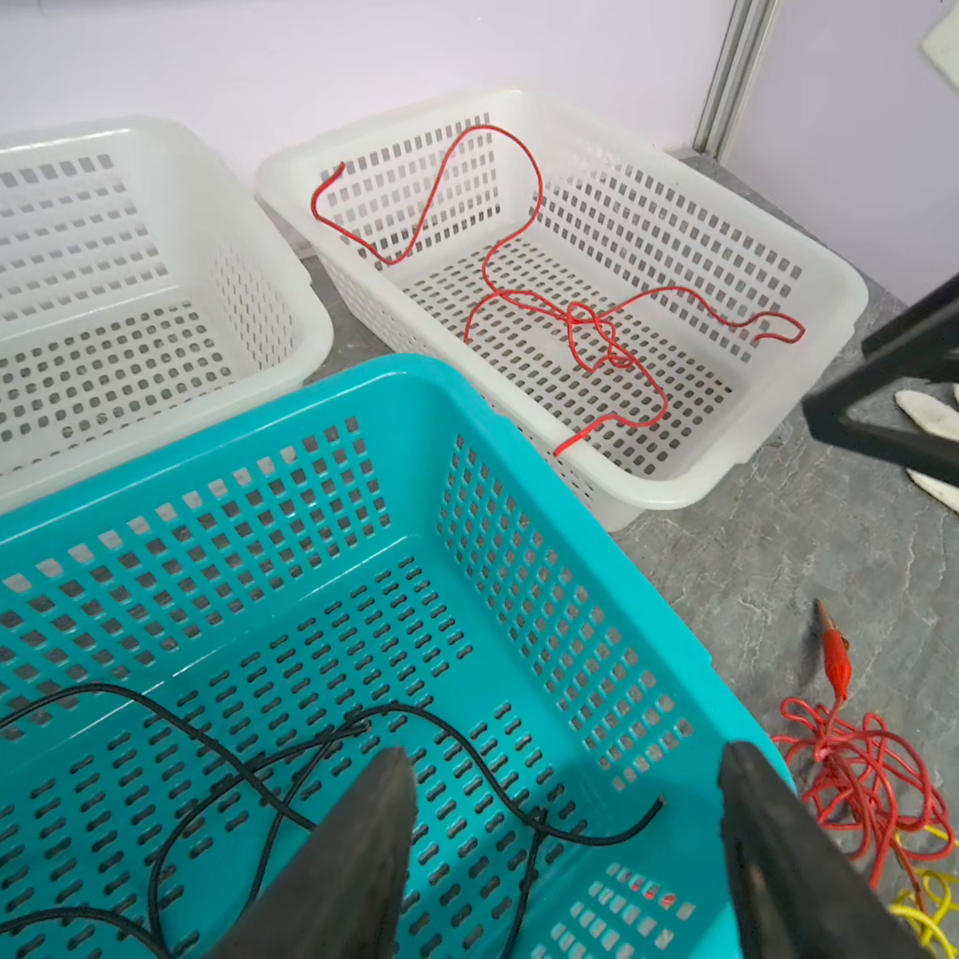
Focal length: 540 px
- Would rotating the camera to the right push the white perforated plastic basket @ (639, 224) further from the centre of view?
= no
- For someone facing the lens head-on, which arm, left or right, could reach the white perforated plastic basket @ (639, 224) without crossing their body?
= left
